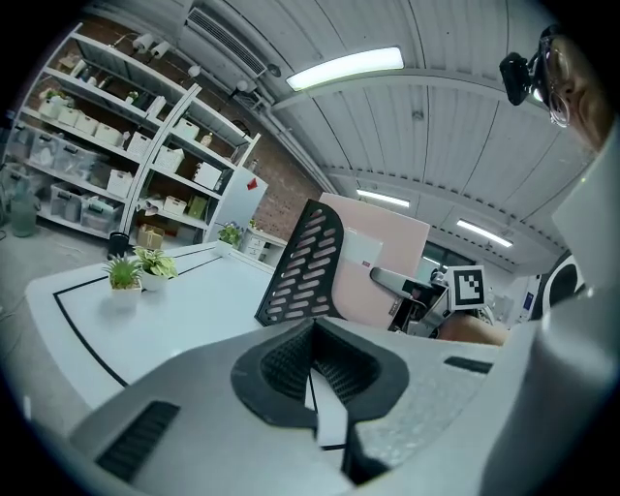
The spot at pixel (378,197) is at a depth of 3.051 m.
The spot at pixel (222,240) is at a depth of 0.582 m.
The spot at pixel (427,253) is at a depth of 3.743 m.
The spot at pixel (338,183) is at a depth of 4.207 m.
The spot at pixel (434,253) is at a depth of 3.633 m.
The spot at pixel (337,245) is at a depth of 0.281 m.
